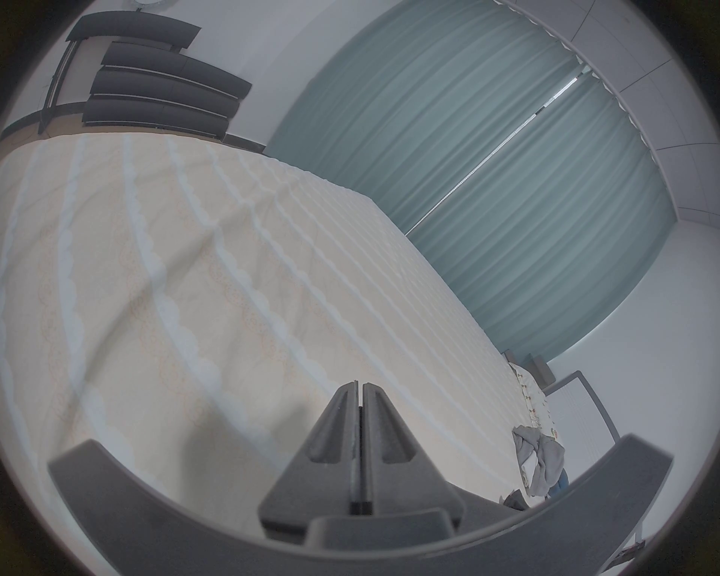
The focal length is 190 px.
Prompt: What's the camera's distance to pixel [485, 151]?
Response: 109.6 cm.

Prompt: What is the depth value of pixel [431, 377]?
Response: 30.0 cm.

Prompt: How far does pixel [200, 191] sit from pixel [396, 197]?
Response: 146.1 cm.

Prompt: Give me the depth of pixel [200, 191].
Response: 19.4 cm.

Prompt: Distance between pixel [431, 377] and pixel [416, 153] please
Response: 158.7 cm.

